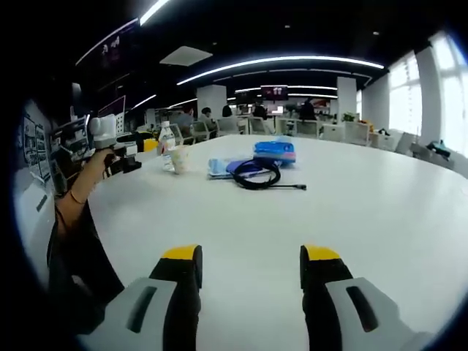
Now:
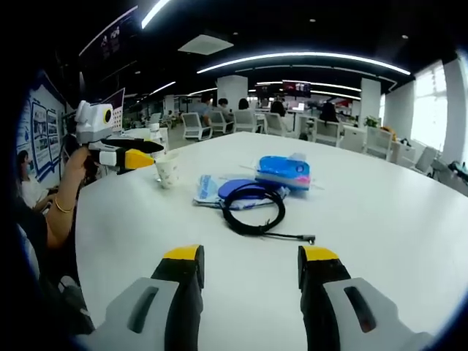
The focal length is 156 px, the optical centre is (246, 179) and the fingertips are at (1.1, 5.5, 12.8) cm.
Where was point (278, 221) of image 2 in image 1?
[276, 180]
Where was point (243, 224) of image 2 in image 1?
[252, 182]
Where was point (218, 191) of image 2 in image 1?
[226, 169]
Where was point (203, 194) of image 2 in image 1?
[214, 171]
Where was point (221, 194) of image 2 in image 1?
[229, 170]
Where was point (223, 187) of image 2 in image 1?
[229, 165]
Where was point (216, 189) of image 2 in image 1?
[224, 167]
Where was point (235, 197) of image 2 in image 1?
[241, 170]
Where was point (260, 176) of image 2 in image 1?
[257, 155]
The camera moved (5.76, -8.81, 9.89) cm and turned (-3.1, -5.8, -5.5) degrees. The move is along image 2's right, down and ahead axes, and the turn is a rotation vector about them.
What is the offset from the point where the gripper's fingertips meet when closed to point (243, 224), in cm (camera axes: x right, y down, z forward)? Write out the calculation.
In image 1: (252, 182)
Lens distortion: small
Corrected for the turn = (252, 182) rotated by (3.1, 5.8, 5.5) degrees = (268, 175)
Disparity in y = 175 - 224 = -49 px
Pixels from centre = 175 - 179 = -4 px
Depth = (focal length · move down - pixels from centre · move ahead) / disparity = (156 · (-8.81) - (-4) · 9.89) / (-49) = (-1374.36 - (-39.56)) / (-49) = -1334.8 / (-49) = 27.2 cm
Right of the camera ≈ -0.4 cm
Down from the camera ≈ 8.1 cm
Offset = (right, down, depth) - fingertips = (-0.4, 8.1, 27.2) - (1.1, 5.5, 12.8) = (-1.5, 2.6, 14.4) cm
If I closed now, would that point be between the fingertips? no
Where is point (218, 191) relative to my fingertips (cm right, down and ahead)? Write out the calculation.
In image 1: (226, 169)
Lens distortion: small
Corrected for the turn = (226, 169) rotated by (3.1, 5.8, 5.5) degrees = (243, 159)
Disparity in y = 159 - 191 = -32 px
Pixels from centre = 159 - 179 = -20 px
Depth = (focal length · move down - pixels from centre · move ahead) / disparity = (156 · (-8.81) - (-20) · 9.89) / (-32) = (-1374.36 - (-197.8)) / (-32) = -1176.56 / (-32) = 36.8 cm
Right of the camera ≈ -6.7 cm
Down from the camera ≈ 3.1 cm
Offset = (right, down, depth) - fingertips = (-6.7, 3.1, 36.8) - (1.1, 5.5, 12.8) = (-7.8, -2.4, 24.0) cm
If I closed now, would that point be between the fingertips? no
